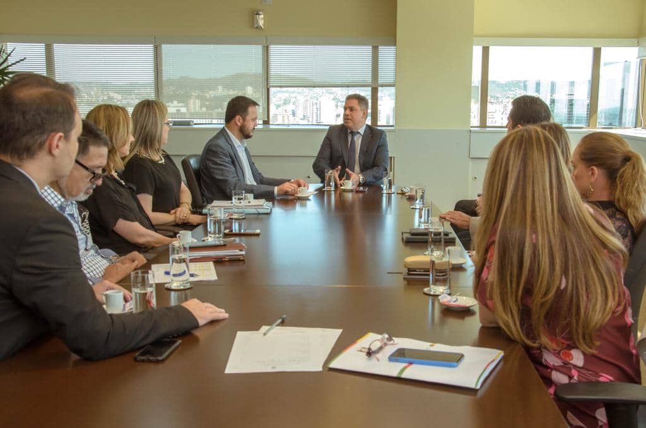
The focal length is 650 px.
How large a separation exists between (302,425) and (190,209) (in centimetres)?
335

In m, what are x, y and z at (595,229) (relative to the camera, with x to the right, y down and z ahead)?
(0.71, 0.04, 1.67)

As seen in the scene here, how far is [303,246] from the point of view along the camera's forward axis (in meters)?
2.82

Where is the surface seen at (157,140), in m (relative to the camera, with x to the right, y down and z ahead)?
(-1.06, -0.47, 4.15)

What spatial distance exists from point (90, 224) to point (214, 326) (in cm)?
188

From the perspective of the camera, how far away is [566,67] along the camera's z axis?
7395 millimetres

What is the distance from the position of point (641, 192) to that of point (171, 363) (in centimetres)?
183

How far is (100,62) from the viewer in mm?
7367

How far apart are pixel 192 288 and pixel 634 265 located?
55.1 inches

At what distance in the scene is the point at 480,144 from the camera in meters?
7.04

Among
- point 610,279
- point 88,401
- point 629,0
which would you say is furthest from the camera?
point 629,0

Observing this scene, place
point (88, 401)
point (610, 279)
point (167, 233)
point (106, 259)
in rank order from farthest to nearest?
point (167, 233), point (106, 259), point (610, 279), point (88, 401)

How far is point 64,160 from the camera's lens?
159 centimetres

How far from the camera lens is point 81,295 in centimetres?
146

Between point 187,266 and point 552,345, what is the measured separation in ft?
3.83

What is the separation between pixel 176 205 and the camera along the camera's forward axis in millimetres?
4402

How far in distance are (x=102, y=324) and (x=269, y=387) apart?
42cm

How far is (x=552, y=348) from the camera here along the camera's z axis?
5.45ft

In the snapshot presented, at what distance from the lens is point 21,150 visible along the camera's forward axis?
153 cm

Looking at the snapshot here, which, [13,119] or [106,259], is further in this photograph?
[106,259]

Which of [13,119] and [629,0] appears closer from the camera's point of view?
[13,119]

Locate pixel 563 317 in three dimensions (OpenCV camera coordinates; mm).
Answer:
(608, 261, 1635)

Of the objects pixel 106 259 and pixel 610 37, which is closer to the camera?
pixel 106 259
